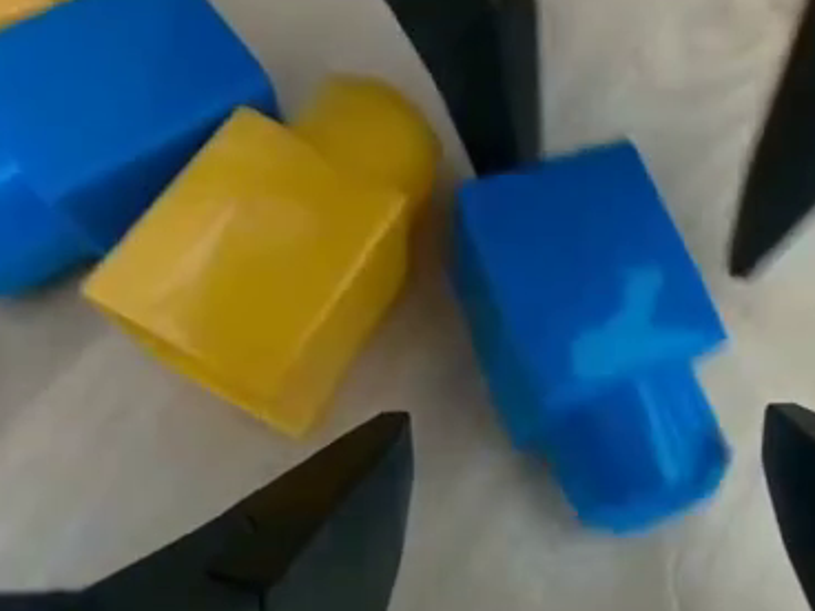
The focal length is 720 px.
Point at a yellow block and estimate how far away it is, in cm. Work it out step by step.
Position in the image: (253, 257)
Edge pixels: (160, 197), (370, 334)
Span in pixels = √((370 − 160)² + (334 − 197)²) = 251 px
Real span ≈ 3.8 cm
Distance = focal length × real span ÷ span in pixels = 720 × 3.8 ÷ 251 = 10.9 cm
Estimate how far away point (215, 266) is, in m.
0.101
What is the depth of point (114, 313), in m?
0.098
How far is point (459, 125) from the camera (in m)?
0.115
